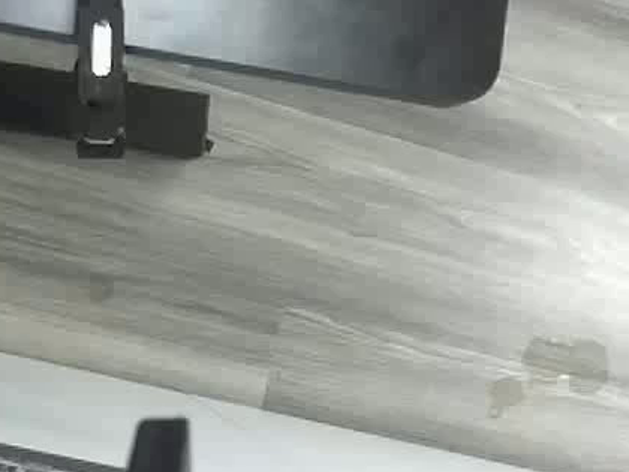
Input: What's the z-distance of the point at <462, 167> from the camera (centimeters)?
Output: about 137.9 centimeters
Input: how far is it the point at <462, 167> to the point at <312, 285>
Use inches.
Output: about 9.5 inches
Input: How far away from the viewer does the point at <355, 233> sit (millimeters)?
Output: about 1340 millimeters
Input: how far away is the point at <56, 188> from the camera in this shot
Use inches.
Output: about 49.4 inches
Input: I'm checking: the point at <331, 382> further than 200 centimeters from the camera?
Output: no
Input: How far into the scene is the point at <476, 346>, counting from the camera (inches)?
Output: about 54.3 inches
